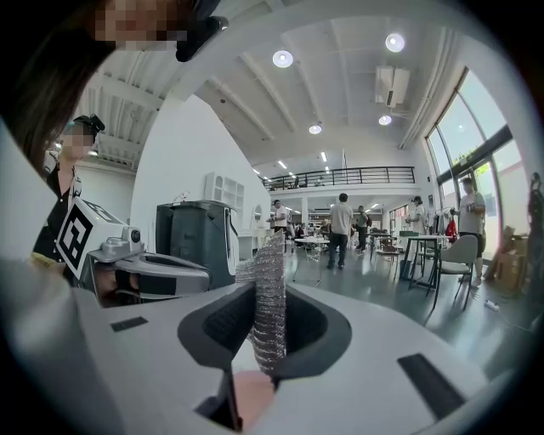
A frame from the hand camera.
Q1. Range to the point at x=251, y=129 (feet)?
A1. 18.2 ft

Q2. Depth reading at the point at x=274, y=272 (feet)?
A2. 0.3 ft

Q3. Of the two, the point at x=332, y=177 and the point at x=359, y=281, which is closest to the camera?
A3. the point at x=359, y=281

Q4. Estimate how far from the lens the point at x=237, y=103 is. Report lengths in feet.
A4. 12.9 ft

